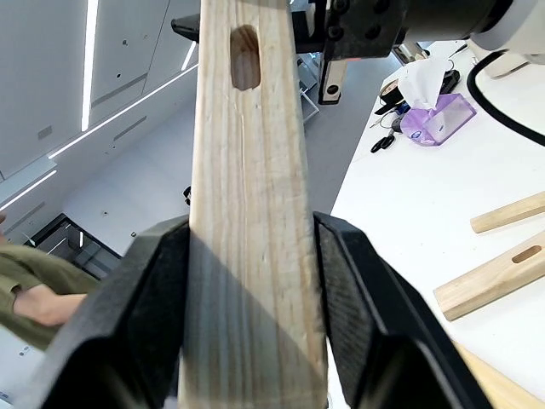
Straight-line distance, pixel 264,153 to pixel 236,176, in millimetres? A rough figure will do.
13 mm
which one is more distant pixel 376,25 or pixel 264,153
pixel 376,25
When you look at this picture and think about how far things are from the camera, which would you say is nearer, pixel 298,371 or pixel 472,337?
pixel 298,371
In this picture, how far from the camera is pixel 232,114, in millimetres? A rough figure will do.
98 mm
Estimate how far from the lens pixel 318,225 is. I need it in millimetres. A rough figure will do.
84 mm
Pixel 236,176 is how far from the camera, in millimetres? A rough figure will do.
90 mm
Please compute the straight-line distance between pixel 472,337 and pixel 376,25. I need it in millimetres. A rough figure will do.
358 mm
